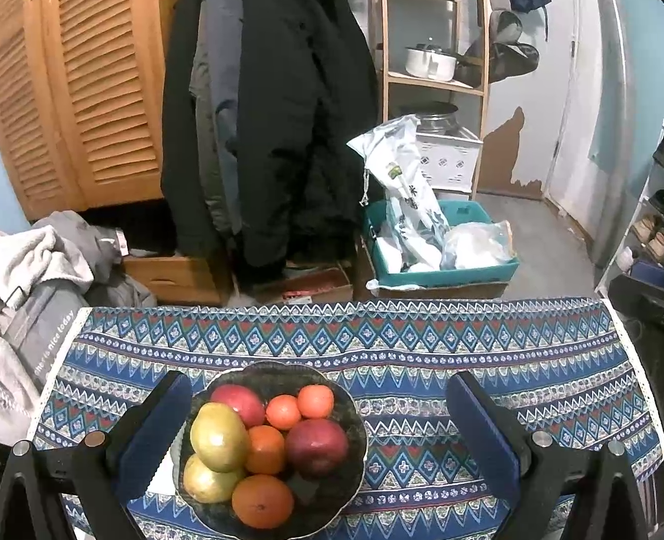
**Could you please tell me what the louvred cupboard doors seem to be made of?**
Wood

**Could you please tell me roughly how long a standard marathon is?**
About 42 kilometres

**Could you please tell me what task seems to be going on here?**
Possibly picking up or sorting fruit

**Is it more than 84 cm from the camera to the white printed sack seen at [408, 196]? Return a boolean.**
false

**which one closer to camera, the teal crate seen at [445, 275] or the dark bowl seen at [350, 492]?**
the dark bowl

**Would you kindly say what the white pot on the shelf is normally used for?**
Cooking food

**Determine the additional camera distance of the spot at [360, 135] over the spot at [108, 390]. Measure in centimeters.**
24.6 cm

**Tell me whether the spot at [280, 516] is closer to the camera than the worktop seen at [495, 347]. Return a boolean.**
true

